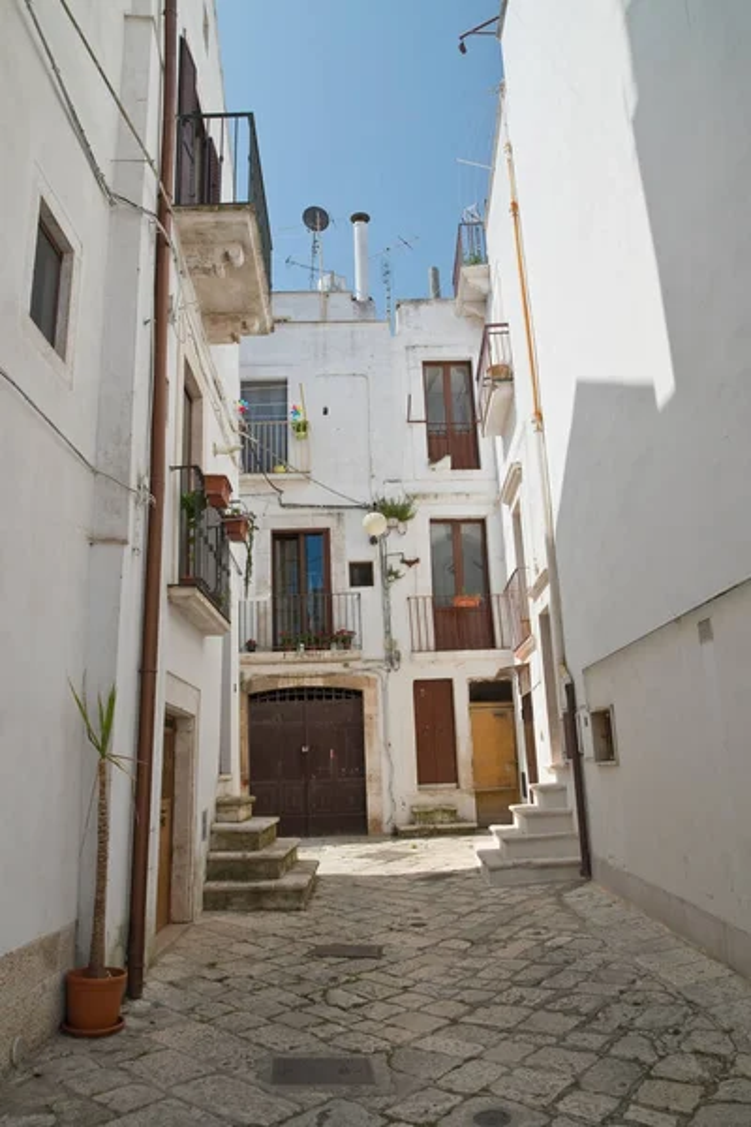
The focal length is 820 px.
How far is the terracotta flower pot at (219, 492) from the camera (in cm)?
758.6
